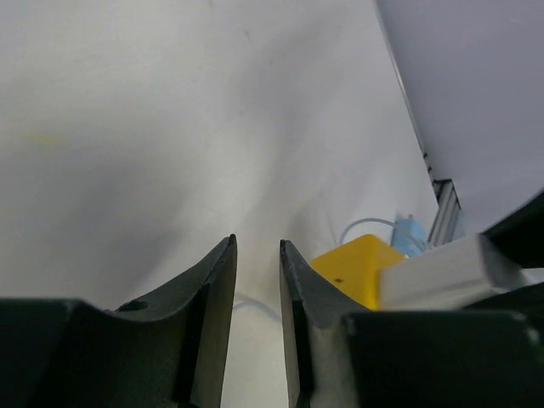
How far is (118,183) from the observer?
0.590 feet

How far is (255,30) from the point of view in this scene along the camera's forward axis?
26.6cm

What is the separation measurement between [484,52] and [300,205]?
0.397 meters

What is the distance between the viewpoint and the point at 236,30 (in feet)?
0.825

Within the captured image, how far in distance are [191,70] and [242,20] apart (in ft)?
0.238

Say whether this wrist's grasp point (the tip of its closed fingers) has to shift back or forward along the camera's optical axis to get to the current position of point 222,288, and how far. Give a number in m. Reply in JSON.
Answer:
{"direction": "back", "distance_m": 0.041}

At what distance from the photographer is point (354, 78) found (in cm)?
38.2

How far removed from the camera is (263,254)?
25.7 centimetres

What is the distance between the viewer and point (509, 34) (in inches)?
17.47

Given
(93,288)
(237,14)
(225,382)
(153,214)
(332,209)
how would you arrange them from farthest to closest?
(332,209) → (237,14) → (225,382) → (153,214) → (93,288)

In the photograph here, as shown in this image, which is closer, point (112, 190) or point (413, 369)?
point (413, 369)

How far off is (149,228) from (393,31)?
0.504 m

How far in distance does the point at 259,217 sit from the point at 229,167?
1.80 inches

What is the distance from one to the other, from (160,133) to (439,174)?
0.577 m

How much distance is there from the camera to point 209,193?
0.224 metres

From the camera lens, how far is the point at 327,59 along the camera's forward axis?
342mm

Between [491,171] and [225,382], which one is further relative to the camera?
[491,171]

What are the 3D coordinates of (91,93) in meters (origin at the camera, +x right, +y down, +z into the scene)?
(-0.094, -0.059, 0.173)

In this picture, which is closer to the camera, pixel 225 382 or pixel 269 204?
pixel 225 382

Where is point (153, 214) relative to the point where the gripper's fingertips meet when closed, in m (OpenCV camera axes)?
(-0.062, -0.013, 0.044)

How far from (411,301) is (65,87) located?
0.198 metres

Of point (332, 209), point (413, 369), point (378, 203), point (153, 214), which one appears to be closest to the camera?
point (413, 369)

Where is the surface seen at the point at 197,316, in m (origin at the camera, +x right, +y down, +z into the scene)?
(-0.017, 0.025, 0.075)

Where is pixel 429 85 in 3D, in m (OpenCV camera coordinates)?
(0.258, -0.196, 0.535)

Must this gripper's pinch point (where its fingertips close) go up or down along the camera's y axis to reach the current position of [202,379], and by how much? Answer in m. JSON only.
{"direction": "down", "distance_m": 0.025}

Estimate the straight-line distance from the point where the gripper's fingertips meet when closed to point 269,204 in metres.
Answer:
0.118

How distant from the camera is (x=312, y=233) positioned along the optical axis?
30.4cm
